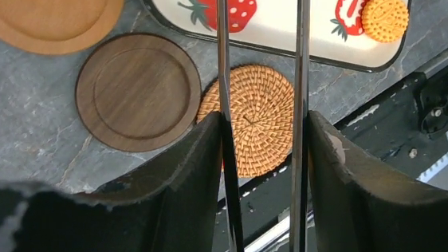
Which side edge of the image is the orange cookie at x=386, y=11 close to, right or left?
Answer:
right
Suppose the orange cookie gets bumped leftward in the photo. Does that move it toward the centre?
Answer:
yes
